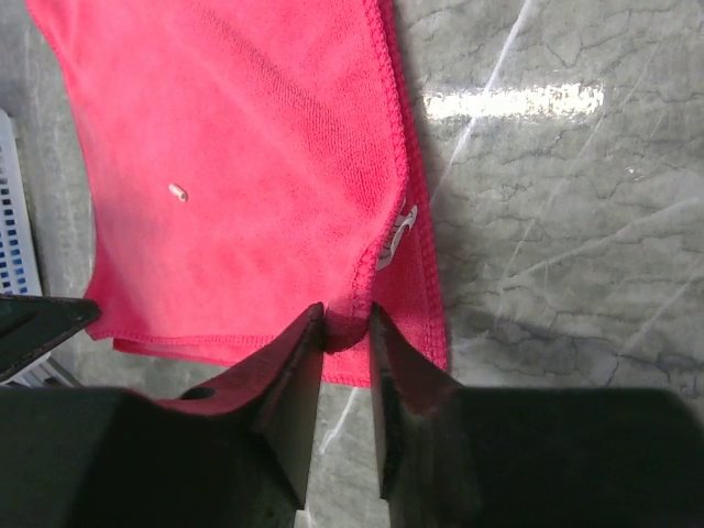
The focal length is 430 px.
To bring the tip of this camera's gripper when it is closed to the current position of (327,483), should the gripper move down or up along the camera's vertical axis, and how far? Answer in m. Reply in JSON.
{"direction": "down", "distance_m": 0.095}

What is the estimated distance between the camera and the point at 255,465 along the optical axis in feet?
0.205

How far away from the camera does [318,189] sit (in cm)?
17.5

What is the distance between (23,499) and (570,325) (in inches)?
5.28

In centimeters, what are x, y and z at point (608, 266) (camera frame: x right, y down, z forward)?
(7.0, 0.1, 12.2)

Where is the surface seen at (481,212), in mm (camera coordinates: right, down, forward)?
(40, -16, 143)

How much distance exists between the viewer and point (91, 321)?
0.301m

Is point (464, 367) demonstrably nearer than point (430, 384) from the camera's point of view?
No

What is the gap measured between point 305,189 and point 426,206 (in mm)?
56

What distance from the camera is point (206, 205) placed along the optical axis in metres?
0.229

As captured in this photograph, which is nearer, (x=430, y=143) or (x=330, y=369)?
(x=430, y=143)

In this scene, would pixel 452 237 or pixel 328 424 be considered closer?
pixel 452 237

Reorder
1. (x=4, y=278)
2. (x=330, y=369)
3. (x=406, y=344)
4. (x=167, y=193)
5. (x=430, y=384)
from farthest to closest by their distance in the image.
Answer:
(x=4, y=278) > (x=167, y=193) > (x=330, y=369) > (x=406, y=344) > (x=430, y=384)

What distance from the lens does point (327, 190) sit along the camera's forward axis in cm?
17.1

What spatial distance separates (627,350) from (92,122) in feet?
1.118

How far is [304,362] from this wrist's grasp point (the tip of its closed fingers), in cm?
4.4

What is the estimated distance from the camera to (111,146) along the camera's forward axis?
0.288 m

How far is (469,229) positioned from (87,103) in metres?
0.293

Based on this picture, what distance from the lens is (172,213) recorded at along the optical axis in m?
0.254

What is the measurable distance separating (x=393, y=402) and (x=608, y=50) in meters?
0.107

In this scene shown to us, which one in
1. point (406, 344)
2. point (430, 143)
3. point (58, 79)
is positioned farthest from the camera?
point (58, 79)

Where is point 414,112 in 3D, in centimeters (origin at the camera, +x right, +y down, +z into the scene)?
(1.9, -5.2, 15.1)

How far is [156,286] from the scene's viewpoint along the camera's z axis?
0.284 metres

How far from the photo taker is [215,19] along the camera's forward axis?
0.637 ft

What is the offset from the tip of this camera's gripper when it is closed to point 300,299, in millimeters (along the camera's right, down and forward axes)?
(-22, -1, 48)

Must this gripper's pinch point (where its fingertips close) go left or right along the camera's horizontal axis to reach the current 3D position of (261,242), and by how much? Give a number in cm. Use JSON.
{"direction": "left", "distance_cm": 4.2}

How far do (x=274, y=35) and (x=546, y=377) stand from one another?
16.6cm
